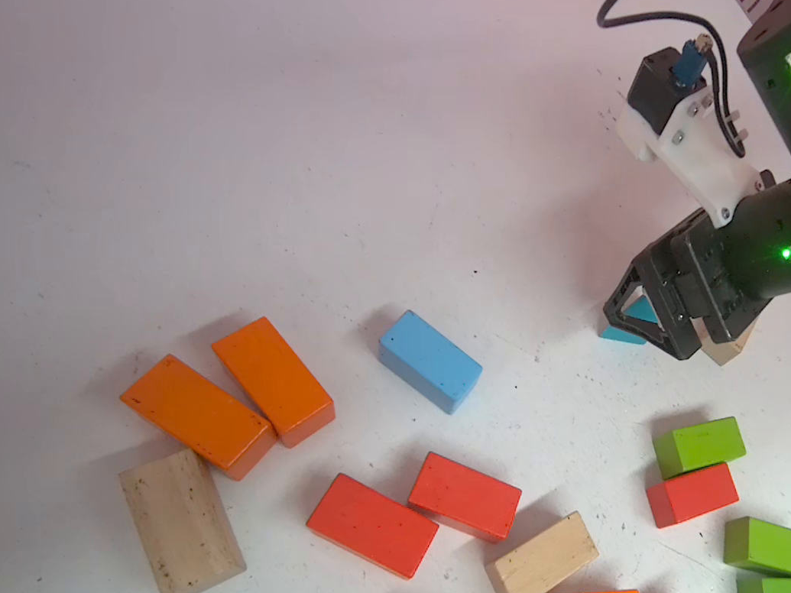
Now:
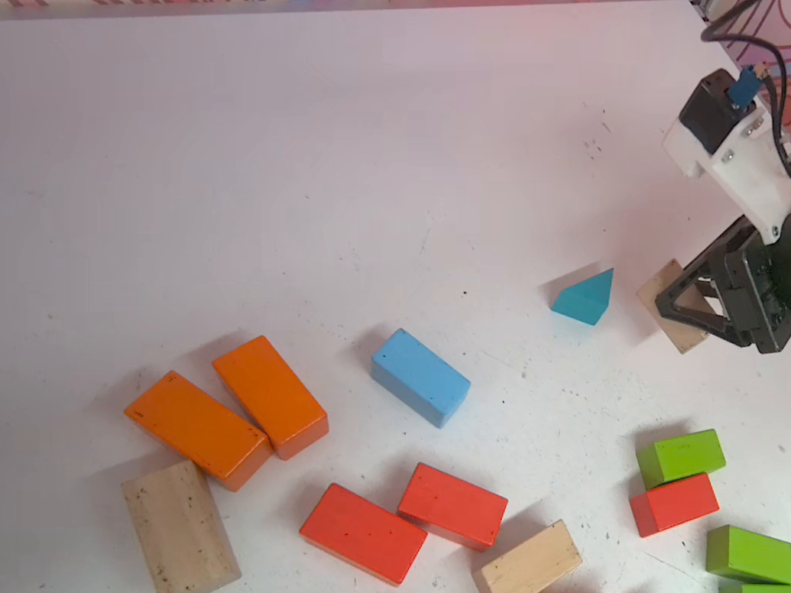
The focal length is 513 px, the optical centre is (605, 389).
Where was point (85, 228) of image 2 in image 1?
[76, 201]
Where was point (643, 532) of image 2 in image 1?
[660, 523]
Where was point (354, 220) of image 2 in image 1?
[359, 194]
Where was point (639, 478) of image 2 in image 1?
[655, 467]
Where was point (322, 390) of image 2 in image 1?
[327, 375]
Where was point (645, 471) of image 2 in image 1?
[662, 459]
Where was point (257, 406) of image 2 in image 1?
[260, 392]
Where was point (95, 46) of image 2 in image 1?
[82, 5]
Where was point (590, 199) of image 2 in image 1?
[605, 173]
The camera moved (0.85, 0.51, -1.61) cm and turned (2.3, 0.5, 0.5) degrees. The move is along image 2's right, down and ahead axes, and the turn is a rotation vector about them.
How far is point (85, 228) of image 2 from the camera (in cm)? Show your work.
In image 1: (76, 201)
Lens distortion: small, but non-square pixels can throw off triangulation
Depth ≈ 30.8 cm
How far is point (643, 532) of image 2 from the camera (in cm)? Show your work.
In image 1: (660, 523)
Lens distortion: small, but non-square pixels can throw off triangulation
Depth ≈ 37.4 cm
